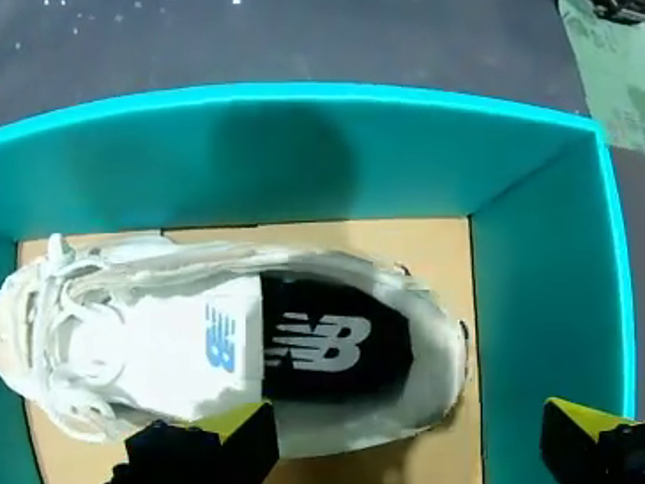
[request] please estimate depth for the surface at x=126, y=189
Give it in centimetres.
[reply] 17.1 centimetres
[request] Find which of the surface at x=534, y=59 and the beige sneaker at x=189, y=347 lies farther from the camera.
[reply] the surface at x=534, y=59
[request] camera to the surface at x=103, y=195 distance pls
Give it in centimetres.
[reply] 17.3 centimetres
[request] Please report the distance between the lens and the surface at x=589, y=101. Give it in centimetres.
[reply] 120.7 centimetres
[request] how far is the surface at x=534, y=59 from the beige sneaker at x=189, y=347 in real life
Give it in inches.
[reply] 63.7 inches
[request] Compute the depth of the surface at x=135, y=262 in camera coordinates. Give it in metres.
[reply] 0.146 metres
